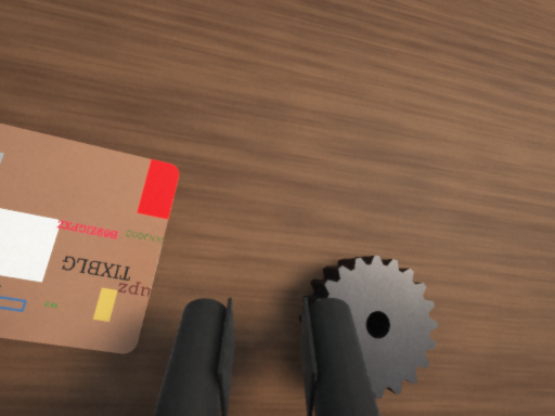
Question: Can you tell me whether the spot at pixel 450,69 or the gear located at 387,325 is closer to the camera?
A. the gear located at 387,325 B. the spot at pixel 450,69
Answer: A

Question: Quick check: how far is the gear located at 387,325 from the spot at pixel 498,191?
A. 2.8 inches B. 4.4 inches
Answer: A

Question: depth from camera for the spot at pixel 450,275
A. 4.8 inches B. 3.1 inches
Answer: A

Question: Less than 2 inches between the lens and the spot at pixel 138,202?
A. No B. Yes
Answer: A

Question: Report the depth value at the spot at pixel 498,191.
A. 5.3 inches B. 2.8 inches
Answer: A

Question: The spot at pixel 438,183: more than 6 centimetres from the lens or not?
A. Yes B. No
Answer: A

